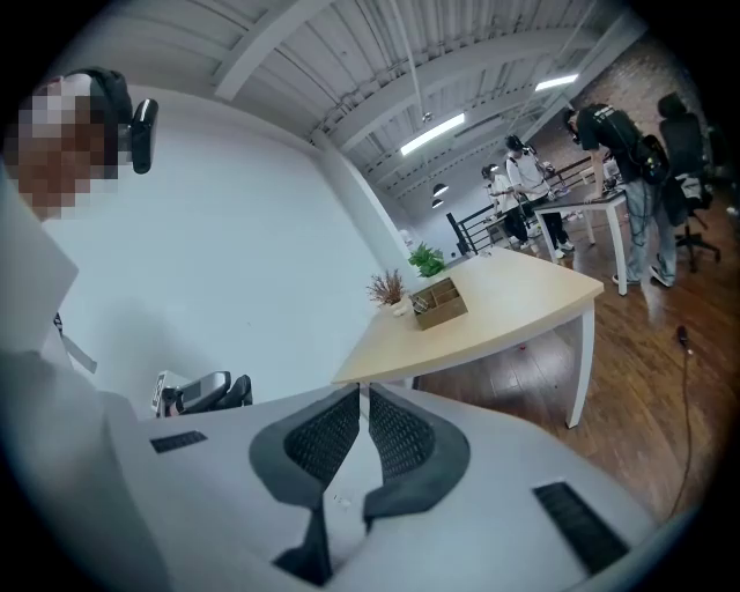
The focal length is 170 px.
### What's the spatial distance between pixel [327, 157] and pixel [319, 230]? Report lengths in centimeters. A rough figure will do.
Estimated: 133 cm.

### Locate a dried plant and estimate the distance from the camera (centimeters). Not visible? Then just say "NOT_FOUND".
[387, 287], 99 cm

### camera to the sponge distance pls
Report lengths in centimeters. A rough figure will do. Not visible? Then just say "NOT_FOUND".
NOT_FOUND

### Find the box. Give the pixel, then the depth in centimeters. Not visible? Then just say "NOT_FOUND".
[439, 304], 71 cm

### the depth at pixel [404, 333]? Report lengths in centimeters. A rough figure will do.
Maybe 80 cm.

